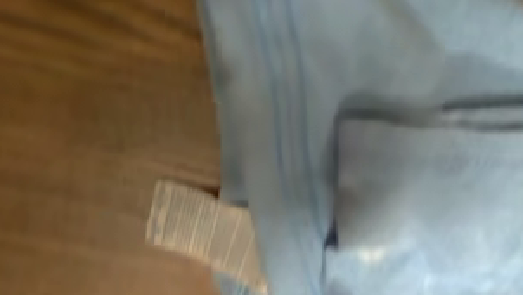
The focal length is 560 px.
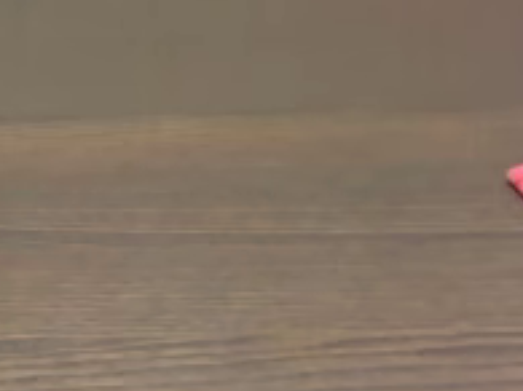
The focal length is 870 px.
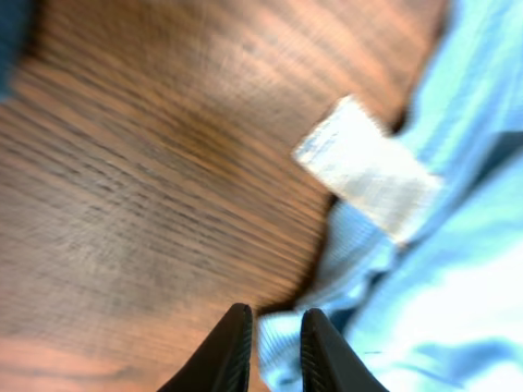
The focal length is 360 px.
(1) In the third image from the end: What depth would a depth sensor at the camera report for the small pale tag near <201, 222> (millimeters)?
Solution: 200 mm
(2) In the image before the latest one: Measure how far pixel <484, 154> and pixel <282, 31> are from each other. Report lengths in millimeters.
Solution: 149 mm
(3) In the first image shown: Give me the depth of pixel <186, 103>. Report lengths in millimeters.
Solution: 180 mm
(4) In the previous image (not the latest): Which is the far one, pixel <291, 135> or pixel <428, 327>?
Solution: pixel <291, 135>
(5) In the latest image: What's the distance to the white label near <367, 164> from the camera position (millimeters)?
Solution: 123 mm
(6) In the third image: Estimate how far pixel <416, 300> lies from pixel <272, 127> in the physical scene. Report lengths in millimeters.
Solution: 87 mm
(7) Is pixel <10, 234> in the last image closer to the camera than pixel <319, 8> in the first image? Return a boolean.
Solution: true
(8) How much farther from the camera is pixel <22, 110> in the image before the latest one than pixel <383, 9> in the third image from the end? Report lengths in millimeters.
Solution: 448 mm
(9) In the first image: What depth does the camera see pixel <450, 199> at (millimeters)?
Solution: 186 mm
